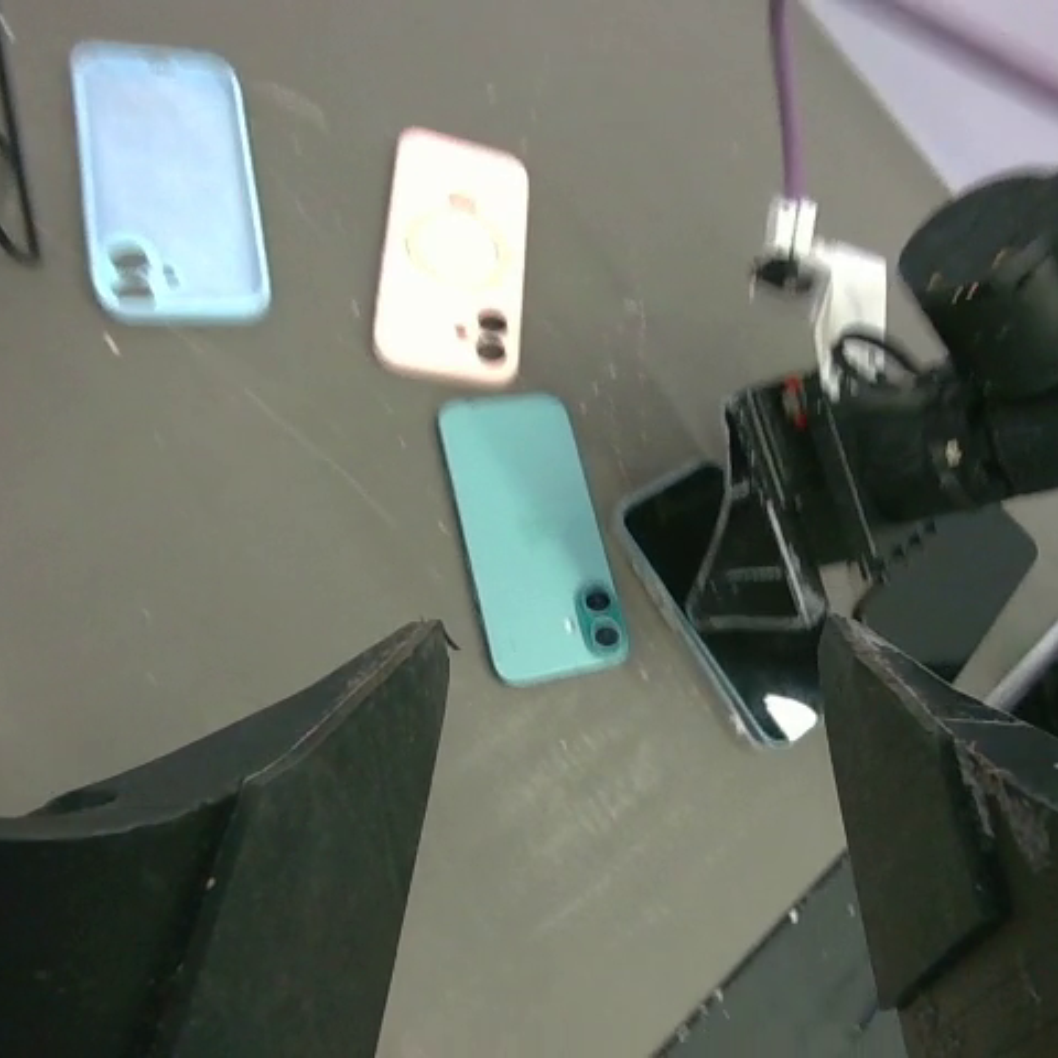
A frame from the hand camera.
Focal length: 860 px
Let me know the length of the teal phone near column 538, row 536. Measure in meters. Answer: 0.149 m
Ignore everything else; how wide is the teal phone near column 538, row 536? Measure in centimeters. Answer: 7.2 cm
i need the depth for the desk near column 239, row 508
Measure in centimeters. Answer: 38.8 cm
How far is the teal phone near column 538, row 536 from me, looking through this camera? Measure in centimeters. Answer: 43.3 cm
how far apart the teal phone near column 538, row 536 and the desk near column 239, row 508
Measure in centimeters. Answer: 14.0 cm
